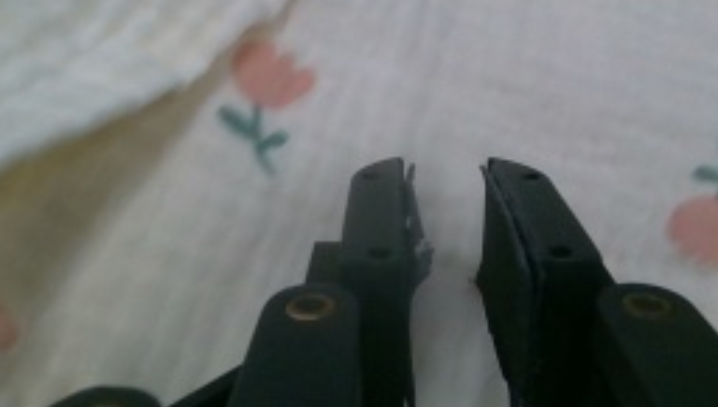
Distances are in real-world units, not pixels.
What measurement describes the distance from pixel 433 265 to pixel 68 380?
0.213 feet

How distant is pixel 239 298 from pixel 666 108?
11.0cm

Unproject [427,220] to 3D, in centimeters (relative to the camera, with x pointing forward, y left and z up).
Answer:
(11.6, -1.3, -0.3)

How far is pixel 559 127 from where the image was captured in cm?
13.8

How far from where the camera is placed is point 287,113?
12.9cm

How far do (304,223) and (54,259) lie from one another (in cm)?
4.5

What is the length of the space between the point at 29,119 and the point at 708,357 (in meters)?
0.120

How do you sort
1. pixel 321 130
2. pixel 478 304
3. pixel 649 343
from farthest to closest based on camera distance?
pixel 321 130
pixel 478 304
pixel 649 343

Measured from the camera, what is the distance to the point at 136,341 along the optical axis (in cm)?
11.0

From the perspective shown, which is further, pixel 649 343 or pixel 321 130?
pixel 321 130

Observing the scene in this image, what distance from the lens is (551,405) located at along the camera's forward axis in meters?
0.078

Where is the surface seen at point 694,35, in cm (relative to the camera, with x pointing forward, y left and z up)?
(15.4, -8.8, 4.4)

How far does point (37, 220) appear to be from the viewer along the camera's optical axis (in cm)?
11.4

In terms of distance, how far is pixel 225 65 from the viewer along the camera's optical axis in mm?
131

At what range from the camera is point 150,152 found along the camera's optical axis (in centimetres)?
12.2

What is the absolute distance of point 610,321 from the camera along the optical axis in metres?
0.067

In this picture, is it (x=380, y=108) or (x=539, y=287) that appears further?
(x=380, y=108)
